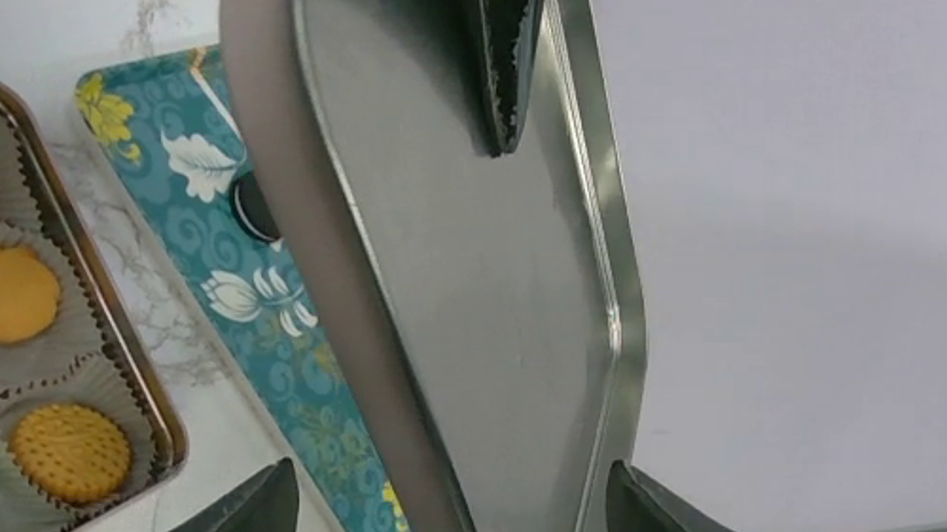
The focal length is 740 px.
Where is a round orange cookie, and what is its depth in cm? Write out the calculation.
Position in the image: (71, 447)
Edges: (30, 413), (117, 489)
Span in pixels = sqrt((117 - 30)^2 + (489 - 413)^2) = 116 px
Actual span ≈ 4.8 cm
Depth = focal length * actual span / span in pixels = 740 * 4.8 / 116 = 30.6 cm
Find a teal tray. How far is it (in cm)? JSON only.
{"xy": [160, 118], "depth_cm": 43.6}
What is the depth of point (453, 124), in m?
0.15
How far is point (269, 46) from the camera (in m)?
0.08
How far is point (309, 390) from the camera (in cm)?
48.4
